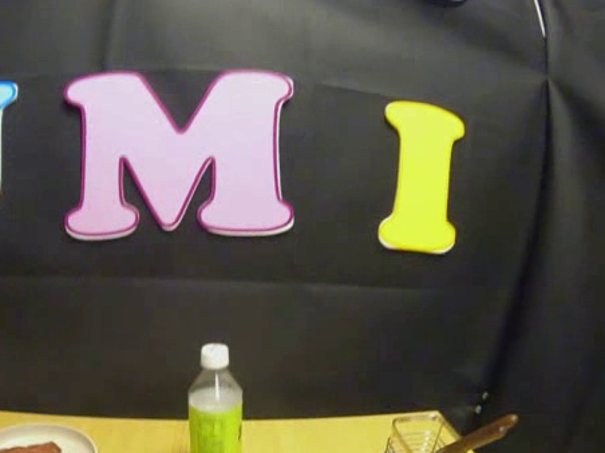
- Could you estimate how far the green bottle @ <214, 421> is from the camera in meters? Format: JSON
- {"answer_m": 0.415}
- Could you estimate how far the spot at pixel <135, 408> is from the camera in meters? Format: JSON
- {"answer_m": 0.658}
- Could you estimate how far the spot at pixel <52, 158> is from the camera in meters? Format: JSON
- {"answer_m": 0.623}
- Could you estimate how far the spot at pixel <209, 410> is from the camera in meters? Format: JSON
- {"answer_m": 0.415}
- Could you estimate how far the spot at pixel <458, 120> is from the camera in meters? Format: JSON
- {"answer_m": 0.784}
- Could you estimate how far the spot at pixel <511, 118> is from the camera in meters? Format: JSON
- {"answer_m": 0.817}
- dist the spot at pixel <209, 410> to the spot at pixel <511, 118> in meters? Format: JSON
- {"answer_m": 0.834}
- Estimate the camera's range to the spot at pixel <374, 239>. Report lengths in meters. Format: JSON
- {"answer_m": 0.747}
